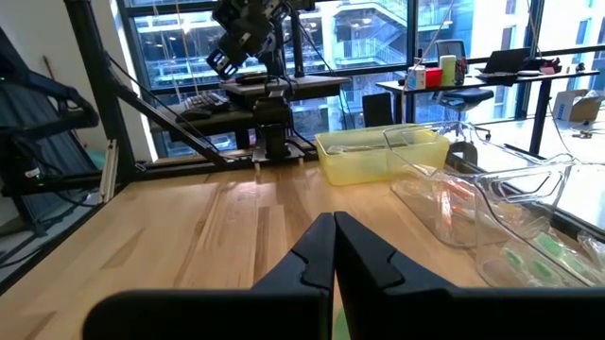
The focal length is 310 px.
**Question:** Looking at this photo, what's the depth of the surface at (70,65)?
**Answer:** 2.88 m

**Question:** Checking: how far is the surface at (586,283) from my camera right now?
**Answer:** 0.29 m

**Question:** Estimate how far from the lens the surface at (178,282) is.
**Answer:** 0.37 m

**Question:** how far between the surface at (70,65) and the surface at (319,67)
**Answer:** 2.46 m

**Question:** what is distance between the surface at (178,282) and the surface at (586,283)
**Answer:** 0.44 m

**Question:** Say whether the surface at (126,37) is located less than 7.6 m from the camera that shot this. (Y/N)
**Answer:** Y

